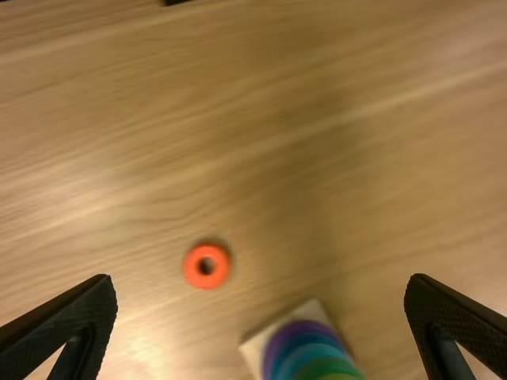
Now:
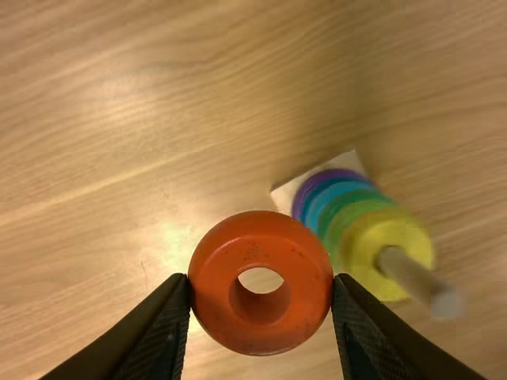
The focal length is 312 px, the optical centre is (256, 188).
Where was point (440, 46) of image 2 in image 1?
[379, 201]
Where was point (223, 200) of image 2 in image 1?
[192, 354]
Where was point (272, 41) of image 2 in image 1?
[238, 200]
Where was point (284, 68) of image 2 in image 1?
[249, 223]
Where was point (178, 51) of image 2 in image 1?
[152, 209]
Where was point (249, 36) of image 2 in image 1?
[217, 195]
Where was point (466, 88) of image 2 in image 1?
[405, 235]
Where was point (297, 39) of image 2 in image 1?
[259, 198]
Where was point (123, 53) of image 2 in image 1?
[98, 211]
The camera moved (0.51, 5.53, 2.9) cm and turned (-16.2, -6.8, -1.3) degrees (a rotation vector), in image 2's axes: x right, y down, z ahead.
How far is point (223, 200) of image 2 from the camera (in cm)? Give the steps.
Match in image 1: (192, 354)
Lens distortion: small
Without the rotation = (192, 354) rotated by (16.2, 6.8, 1.3) degrees = (232, 251)
Shift in y = 251 - 200 = 51 px
Pixels from centre = 251 - 188 = 63 px
Depth = (focal length * move down - pixels from centre * move ahead) / shift = (312 * 5.53 - 63 * 2.9) / 51 = (1725.36 - 182.7) / 51 = 1542.66 / 51 = 30.2 cm
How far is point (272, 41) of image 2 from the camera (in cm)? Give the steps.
Match in image 1: (238, 200)
Lens distortion: small
Without the rotation = (238, 200) rotated by (16.2, 6.8, 1.3) degrees = (276, 110)
Shift in y = 110 - 41 = 69 px
Pixels from centre = 110 - 188 = -78 px
Depth = (focal length * move down - pixels from centre * move ahead) / shift = (312 * 5.53 - (-78) * 2.9) / 69 = (1725.36 - (-226.2)) / 69 = 1951.56 / 69 = 28.3 cm
